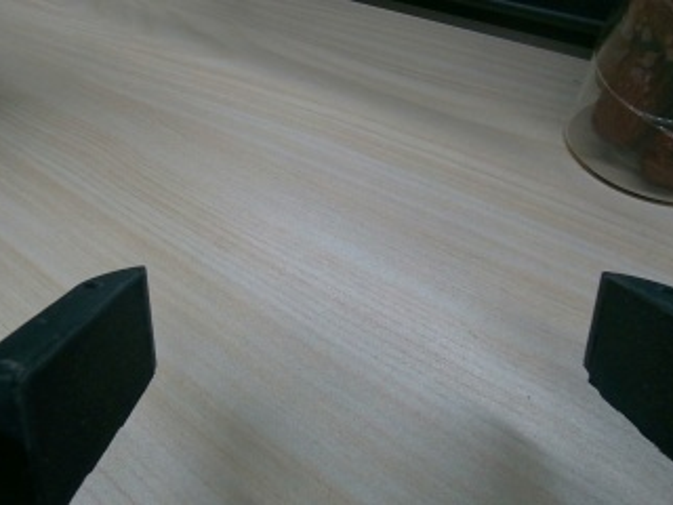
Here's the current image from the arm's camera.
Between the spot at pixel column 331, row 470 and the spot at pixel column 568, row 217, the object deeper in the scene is the spot at pixel column 568, row 217.
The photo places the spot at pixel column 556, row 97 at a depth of 19.8 centimeters.
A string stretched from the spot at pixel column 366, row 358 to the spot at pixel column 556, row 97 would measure 14.8 centimeters.
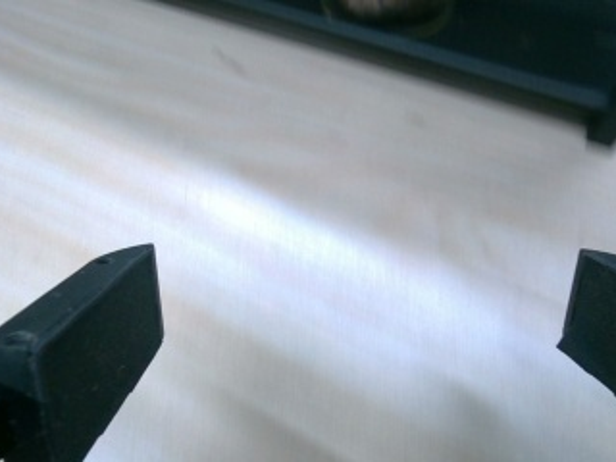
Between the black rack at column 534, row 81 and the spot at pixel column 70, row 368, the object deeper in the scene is the black rack at column 534, row 81.
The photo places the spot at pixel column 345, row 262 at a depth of 13.9 centimeters.
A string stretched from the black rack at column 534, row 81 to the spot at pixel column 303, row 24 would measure 10.3 centimeters.
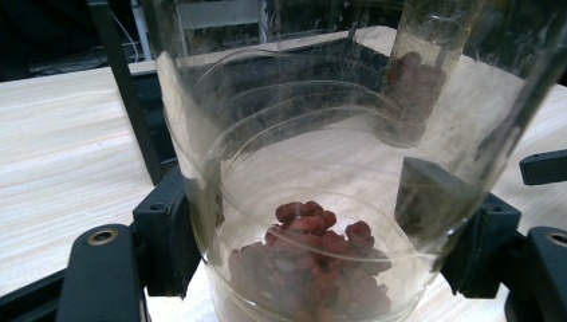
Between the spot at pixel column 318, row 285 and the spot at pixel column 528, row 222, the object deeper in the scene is the spot at pixel column 528, row 222.
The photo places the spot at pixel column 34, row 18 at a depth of 167.4 centimeters.
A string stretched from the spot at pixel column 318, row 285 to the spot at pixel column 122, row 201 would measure 20.9 centimeters.
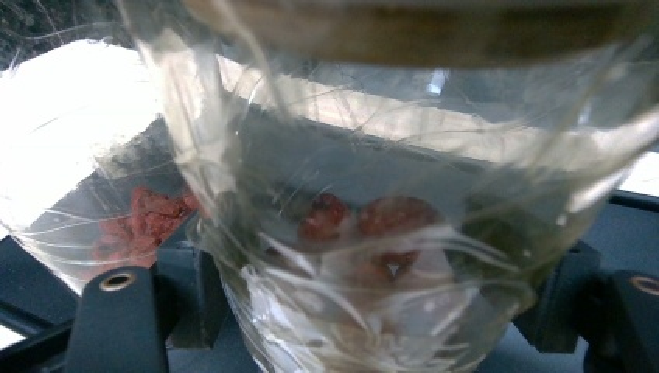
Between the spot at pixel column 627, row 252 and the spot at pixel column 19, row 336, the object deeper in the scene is the spot at pixel column 627, row 252.
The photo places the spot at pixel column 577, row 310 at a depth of 6.7 centimeters.
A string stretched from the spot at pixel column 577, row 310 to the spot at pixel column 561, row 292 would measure 0.5 centimeters.
